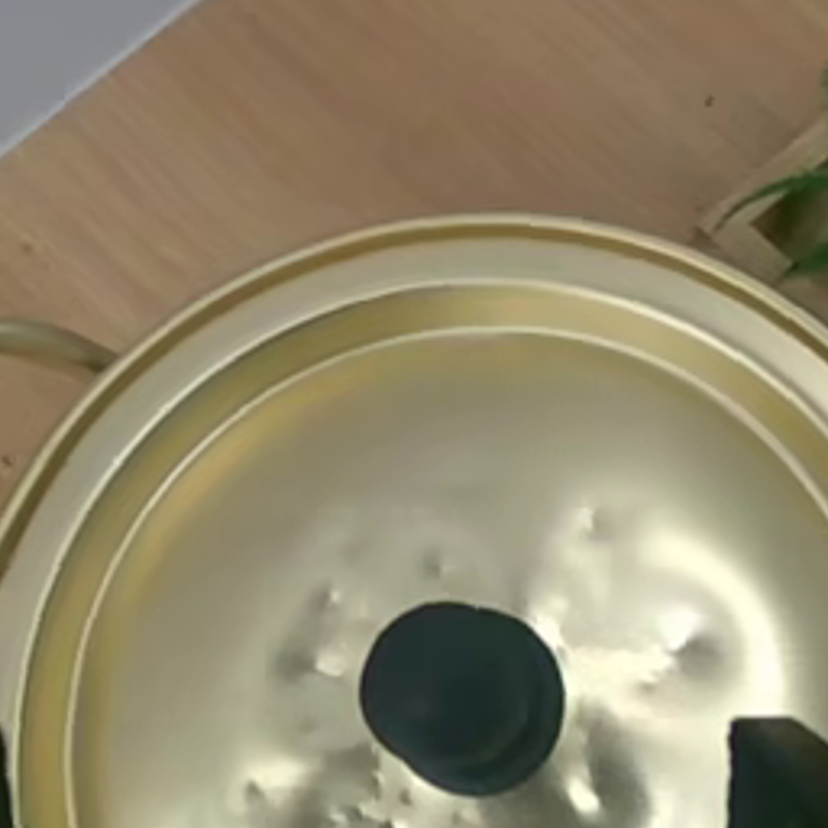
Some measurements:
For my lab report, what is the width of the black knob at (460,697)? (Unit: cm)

2.4

